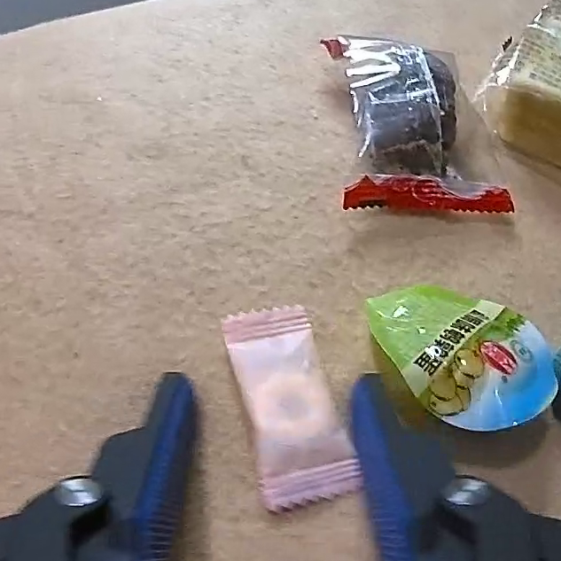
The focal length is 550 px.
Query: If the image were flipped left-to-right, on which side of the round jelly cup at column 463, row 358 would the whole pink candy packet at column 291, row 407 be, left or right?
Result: Right
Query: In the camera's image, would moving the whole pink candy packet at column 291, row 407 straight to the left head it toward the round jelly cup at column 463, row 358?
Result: No
